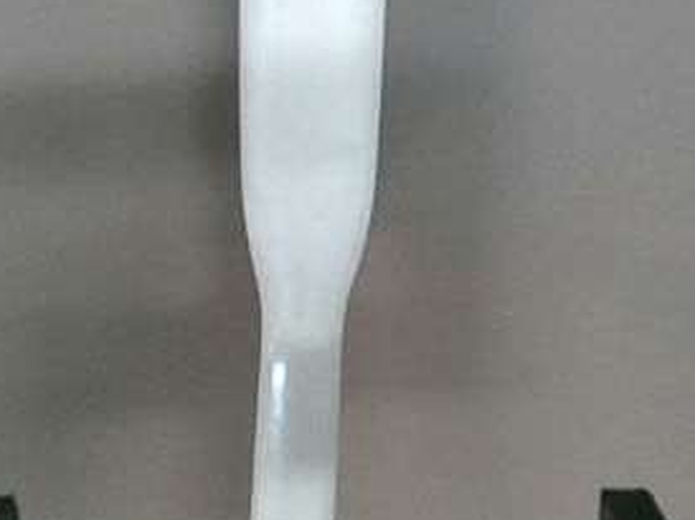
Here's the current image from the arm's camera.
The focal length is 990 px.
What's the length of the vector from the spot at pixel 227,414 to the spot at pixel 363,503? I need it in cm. Approximately 5.8 centimeters.
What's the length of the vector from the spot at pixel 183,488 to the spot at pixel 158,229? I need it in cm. Approximately 9.6 centimeters.
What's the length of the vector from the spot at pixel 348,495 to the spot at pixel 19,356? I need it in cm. Approximately 12.4 centimeters.
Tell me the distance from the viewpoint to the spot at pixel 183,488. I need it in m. Approximately 0.359 meters.
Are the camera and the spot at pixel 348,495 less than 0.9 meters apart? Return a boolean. True
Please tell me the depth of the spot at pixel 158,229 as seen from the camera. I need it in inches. Approximately 12.9 inches.
